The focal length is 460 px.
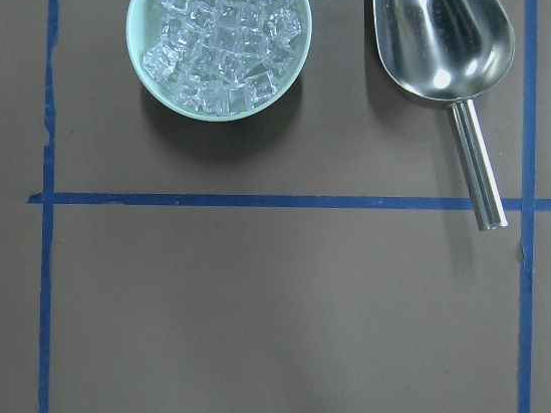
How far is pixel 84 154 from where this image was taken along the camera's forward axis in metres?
0.393

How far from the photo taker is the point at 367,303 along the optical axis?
15.31 inches

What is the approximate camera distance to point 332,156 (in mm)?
387

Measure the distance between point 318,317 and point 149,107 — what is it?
22.8 cm

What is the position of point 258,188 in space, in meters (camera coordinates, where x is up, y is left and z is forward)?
(0.015, 0.014, 0.389)

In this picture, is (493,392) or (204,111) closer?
(204,111)

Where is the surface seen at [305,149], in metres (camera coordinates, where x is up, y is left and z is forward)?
(0.048, -0.025, 0.388)

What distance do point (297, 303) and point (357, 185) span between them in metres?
0.111

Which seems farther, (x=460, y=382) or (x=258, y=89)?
(x=460, y=382)

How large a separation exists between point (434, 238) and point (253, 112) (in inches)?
7.17

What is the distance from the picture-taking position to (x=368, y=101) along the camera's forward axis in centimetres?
38.6

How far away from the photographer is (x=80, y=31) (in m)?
0.391

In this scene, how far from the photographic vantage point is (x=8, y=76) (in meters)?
0.393

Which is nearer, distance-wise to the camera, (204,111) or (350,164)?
(204,111)

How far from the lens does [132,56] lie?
0.333 meters

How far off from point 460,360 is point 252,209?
0.210 metres

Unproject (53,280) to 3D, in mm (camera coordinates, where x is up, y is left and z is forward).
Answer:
(-64, 191, 395)

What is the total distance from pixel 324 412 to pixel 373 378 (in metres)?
0.050

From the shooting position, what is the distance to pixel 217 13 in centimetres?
35.3

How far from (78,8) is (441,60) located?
0.305m

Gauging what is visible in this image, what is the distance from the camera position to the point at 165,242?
39.2cm
